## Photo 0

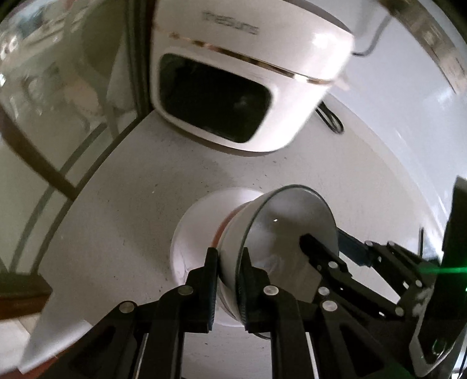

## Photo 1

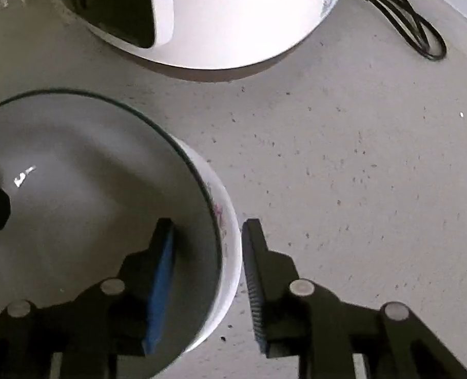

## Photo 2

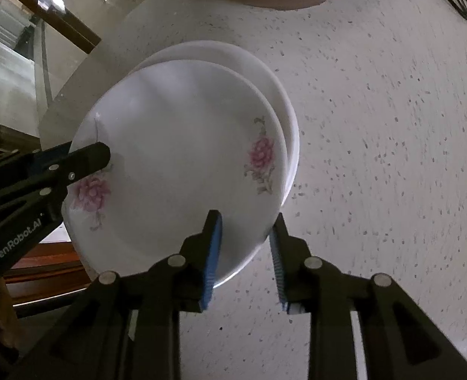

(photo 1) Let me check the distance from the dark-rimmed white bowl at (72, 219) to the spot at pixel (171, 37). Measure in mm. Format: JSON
{"estimate_mm": 117}
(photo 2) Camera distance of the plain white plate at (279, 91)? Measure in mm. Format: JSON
{"estimate_mm": 130}
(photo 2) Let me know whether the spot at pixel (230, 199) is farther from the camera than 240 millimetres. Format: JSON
{"estimate": false}
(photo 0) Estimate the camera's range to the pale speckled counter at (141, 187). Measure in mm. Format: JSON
{"estimate_mm": 229}
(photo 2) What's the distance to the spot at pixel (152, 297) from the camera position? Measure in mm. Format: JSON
{"estimate_mm": 67}
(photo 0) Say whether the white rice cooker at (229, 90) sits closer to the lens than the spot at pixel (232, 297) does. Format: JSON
{"estimate": false}
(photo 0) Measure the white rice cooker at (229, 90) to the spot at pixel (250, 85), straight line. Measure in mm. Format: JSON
{"estimate_mm": 21}
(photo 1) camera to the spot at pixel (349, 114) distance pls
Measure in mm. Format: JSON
{"estimate_mm": 228}
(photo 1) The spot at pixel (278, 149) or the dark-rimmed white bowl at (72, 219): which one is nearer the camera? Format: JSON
{"estimate": "dark-rimmed white bowl at (72, 219)"}
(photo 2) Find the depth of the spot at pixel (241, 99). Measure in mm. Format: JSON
{"estimate_mm": 123}
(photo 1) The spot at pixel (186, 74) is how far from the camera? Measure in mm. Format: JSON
{"estimate_mm": 216}
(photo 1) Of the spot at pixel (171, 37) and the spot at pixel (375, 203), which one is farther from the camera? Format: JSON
{"estimate": "spot at pixel (375, 203)"}
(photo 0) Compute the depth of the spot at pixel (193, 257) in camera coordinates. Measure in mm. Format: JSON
{"estimate_mm": 203}
